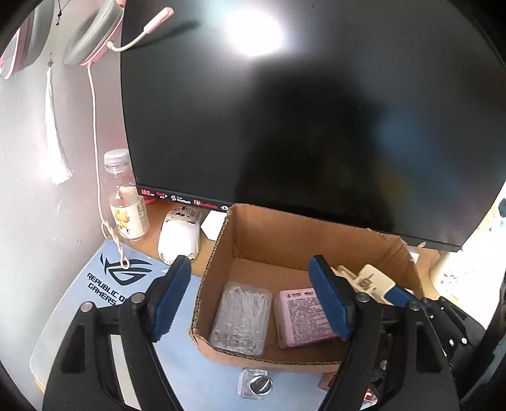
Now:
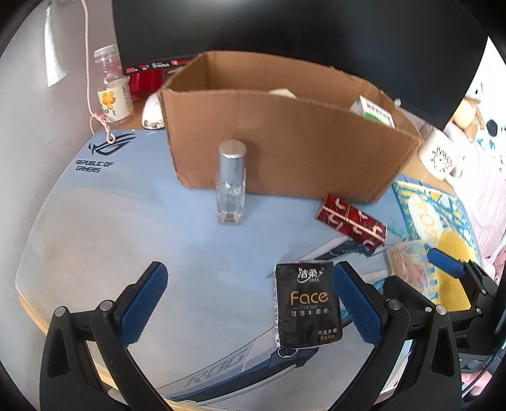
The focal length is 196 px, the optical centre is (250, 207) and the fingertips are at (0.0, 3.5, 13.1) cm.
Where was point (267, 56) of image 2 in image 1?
[300, 217]
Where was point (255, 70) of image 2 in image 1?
[286, 231]
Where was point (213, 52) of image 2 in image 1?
[244, 205]
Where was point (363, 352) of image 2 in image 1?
out of view
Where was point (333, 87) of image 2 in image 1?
[363, 249]
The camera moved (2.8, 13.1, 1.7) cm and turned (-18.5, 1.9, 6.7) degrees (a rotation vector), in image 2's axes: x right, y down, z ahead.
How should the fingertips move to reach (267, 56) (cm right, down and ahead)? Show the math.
In image 1: (300, 217)
Lens distortion: too large to triangulate
Depth ≈ 19.4 cm
Right of the camera ≈ 2.1 cm
Down from the camera ≈ -19.3 cm
Offset = (right, down, depth) − fingertips = (2.1, -19.3, 19.4) − (0.0, 3.5, 13.1) = (2.1, -22.8, 6.3) cm
Between the fingers? no
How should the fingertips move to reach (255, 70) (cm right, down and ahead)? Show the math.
In image 1: (286, 231)
Lens distortion: too large to triangulate
Depth ≈ 21.2 cm
Right of the camera ≈ 0.6 cm
Down from the camera ≈ -18.1 cm
Offset = (right, down, depth) − fingertips = (0.6, -18.1, 21.2) − (0.0, 3.5, 13.1) = (0.6, -21.6, 8.1) cm
Between the fingers? no
